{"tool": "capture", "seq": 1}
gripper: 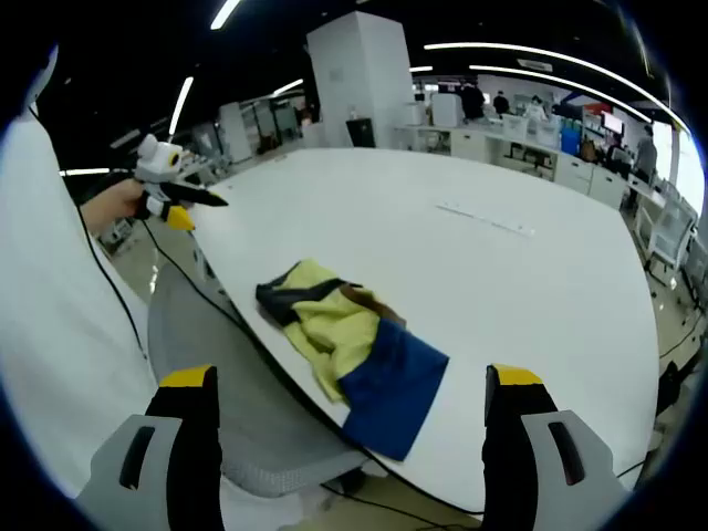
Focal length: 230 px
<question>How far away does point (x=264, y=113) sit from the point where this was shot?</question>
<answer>462.4 cm</answer>
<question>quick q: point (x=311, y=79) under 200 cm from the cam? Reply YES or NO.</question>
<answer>NO</answer>
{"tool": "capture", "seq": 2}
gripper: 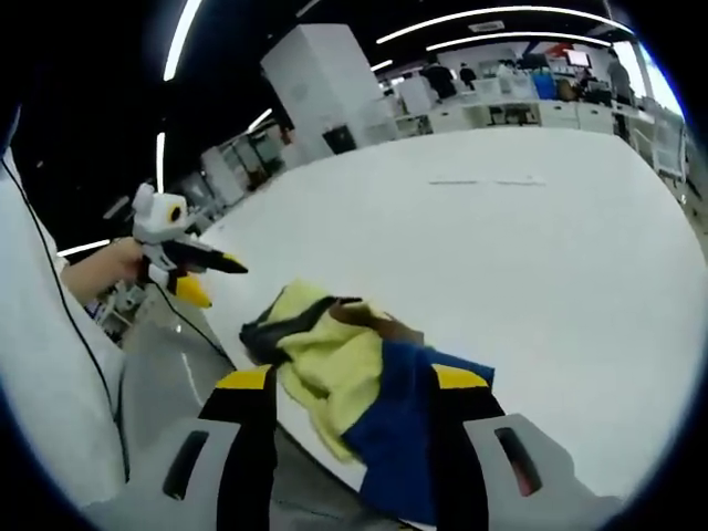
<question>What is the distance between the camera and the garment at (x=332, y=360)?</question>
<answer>23.3 cm</answer>
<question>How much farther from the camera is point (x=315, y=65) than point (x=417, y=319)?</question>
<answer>186.7 cm</answer>
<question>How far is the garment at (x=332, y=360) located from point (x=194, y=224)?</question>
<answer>560.8 cm</answer>
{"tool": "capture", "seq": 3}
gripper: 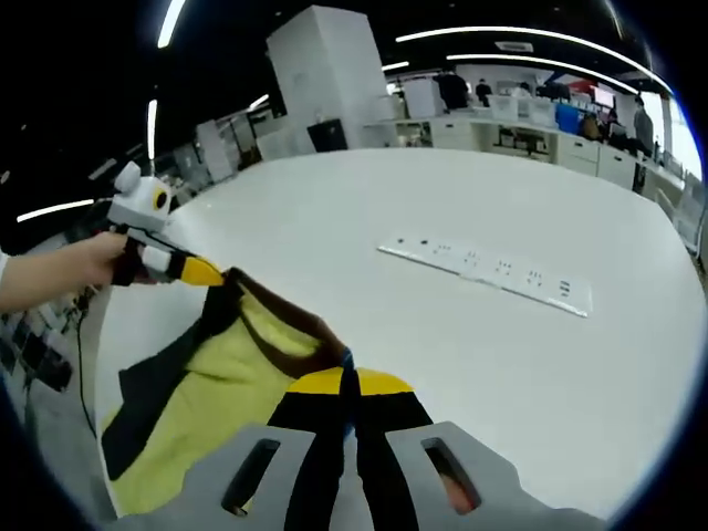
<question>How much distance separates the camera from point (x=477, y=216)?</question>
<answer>33.4 cm</answer>
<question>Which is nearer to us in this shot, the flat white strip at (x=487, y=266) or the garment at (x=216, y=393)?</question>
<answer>the garment</answer>
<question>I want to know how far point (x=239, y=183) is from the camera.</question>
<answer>114.9 cm</answer>
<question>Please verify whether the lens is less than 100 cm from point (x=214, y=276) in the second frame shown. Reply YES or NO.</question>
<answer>YES</answer>
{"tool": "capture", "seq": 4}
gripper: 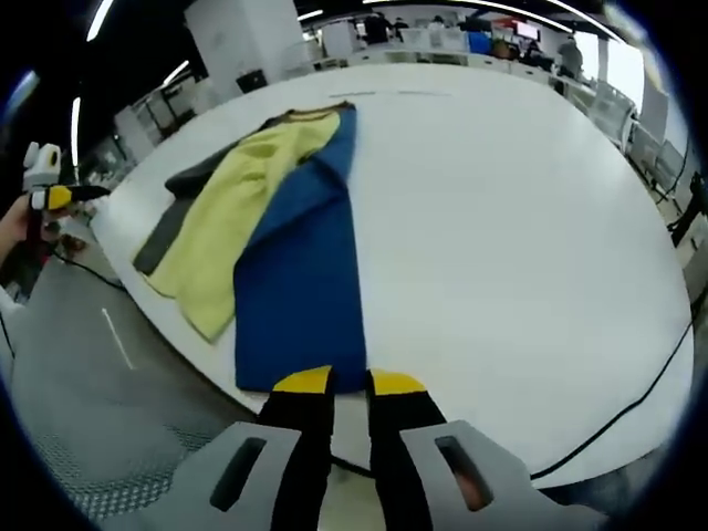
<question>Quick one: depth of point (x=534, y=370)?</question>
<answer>9.3 cm</answer>
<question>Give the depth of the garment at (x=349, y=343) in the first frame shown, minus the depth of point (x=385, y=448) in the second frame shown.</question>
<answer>13.8 cm</answer>
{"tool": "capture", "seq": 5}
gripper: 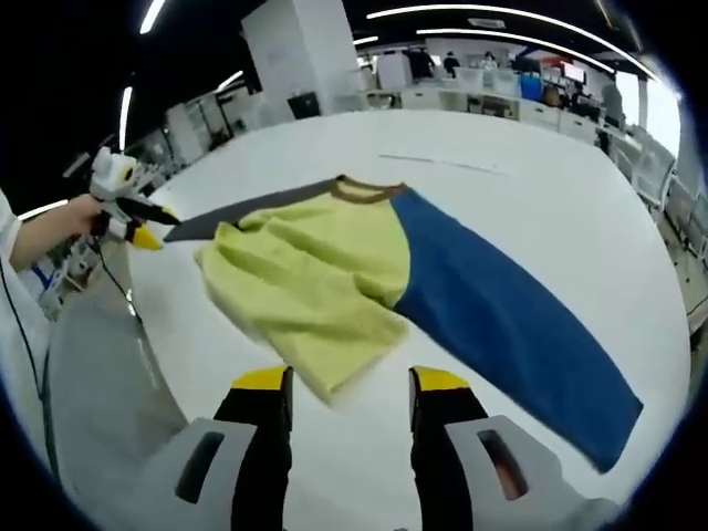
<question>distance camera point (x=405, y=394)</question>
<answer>15.5 cm</answer>
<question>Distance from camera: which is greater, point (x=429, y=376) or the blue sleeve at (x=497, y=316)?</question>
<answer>the blue sleeve at (x=497, y=316)</answer>
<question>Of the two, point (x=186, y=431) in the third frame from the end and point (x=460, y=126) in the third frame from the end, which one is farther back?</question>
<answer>point (x=460, y=126) in the third frame from the end</answer>
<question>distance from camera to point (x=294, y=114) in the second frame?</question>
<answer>288.4 cm</answer>
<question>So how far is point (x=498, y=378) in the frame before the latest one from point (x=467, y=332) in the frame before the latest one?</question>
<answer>3.4 cm</answer>
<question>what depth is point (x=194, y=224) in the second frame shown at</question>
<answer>445.4 cm</answer>
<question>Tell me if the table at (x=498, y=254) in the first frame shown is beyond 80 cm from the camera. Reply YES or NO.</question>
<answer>NO</answer>
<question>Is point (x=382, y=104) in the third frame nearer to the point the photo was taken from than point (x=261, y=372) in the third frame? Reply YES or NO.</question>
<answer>NO</answer>
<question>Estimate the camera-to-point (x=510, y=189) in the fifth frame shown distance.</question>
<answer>30.7 cm</answer>
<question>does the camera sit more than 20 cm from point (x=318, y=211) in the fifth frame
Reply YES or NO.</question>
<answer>YES</answer>
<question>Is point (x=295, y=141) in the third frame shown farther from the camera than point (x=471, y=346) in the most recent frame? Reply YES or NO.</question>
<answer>YES</answer>
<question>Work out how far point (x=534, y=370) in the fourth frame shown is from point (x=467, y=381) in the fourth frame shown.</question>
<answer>4.4 cm</answer>
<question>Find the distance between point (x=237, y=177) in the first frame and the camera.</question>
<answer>154.8 cm</answer>
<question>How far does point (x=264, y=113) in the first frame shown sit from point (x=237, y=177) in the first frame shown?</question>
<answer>453.3 cm</answer>
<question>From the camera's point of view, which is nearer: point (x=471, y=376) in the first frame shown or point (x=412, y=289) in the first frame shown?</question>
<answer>point (x=471, y=376) in the first frame shown</answer>
